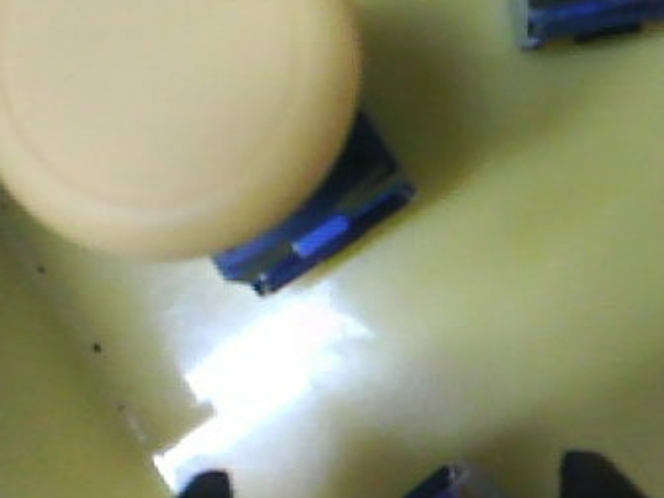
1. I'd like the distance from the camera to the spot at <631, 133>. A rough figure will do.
It's about 16 cm away.
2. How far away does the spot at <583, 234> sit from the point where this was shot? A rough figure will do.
It's 16 cm away.
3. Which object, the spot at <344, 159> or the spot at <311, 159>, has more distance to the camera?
The farther one is the spot at <344, 159>.
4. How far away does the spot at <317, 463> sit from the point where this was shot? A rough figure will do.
17 cm or so.
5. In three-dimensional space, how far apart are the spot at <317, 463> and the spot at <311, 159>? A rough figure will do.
~9 cm
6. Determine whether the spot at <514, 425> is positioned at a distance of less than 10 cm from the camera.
no
